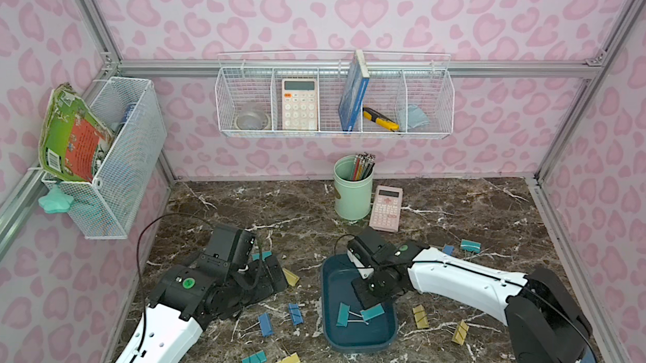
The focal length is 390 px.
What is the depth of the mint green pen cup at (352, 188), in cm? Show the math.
Endpoints: (332, 188), (372, 188)
Actual size ≈ 10.6 cm
Size in pixels = 372 − 332 = 40 px
Distance from the camera = focal length × actual size ÷ size in pixels = 390 × 10.6 ÷ 40 = 103.3 cm
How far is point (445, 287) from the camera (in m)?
0.599
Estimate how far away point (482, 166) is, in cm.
125.3
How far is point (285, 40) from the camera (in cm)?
93.9
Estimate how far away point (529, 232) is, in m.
1.100
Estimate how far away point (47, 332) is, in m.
0.765
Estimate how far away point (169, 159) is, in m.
1.212
